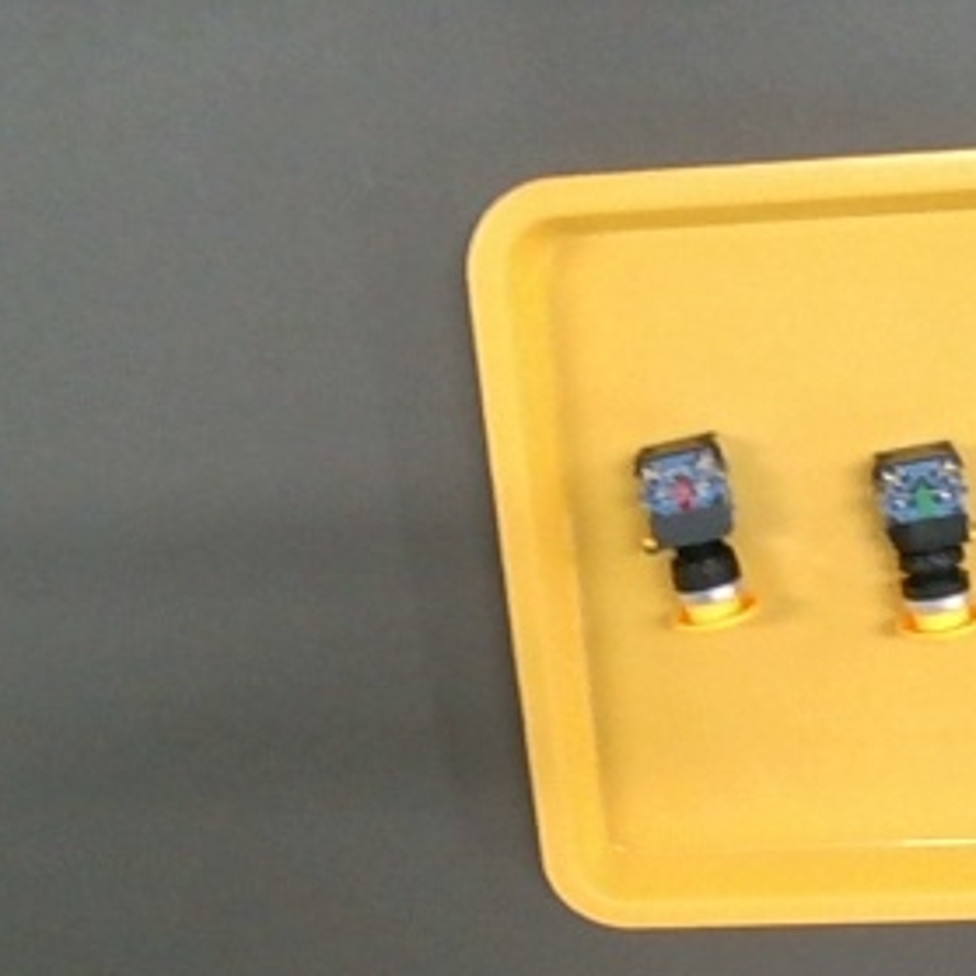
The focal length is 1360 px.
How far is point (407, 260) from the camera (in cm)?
55.8
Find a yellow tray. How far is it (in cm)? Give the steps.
Position in the image: (806, 760)
Edge pixels: (810, 162), (848, 920)
Size in the image = √((848 - 810)² + (920 - 162)²) = 759 px
True size ≈ 33.4 cm
Distance = focal length × true size / size in the image = 1360 × 33.4 / 759 = 59.8 cm
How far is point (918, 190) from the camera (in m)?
0.506
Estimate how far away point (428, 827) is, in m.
0.655
